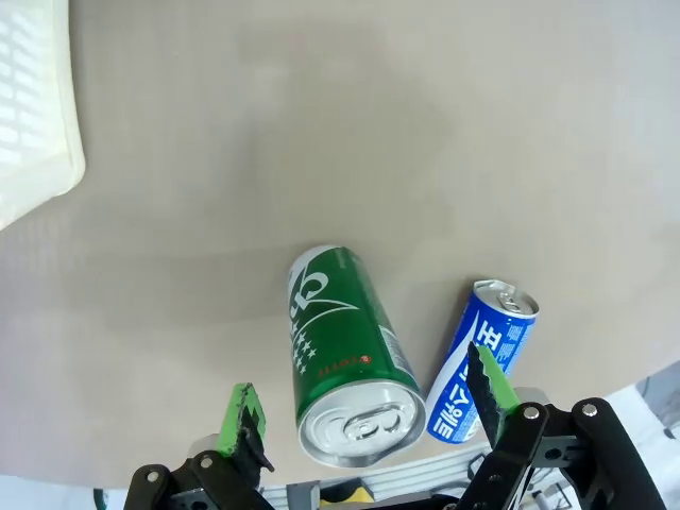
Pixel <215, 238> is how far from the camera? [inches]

9.3

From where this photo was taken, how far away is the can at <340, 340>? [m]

0.153

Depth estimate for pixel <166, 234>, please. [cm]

23.1

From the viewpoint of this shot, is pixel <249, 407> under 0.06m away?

No.

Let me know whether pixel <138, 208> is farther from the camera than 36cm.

No.

